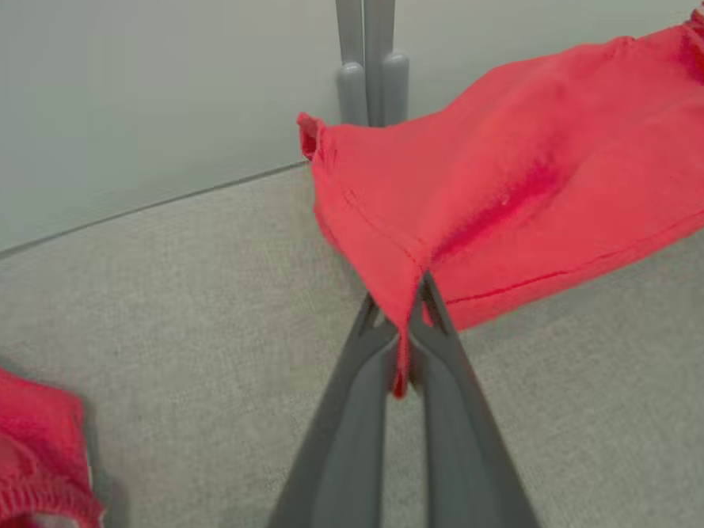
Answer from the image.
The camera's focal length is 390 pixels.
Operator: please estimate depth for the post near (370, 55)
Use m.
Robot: 0.493 metres
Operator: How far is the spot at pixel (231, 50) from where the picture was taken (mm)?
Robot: 443 millimetres
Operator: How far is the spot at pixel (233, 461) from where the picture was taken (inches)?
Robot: 7.7 inches
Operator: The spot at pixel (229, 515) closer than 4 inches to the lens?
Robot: no
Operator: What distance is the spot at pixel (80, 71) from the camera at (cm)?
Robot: 42.3 centimetres
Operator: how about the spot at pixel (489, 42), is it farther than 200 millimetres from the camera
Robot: yes
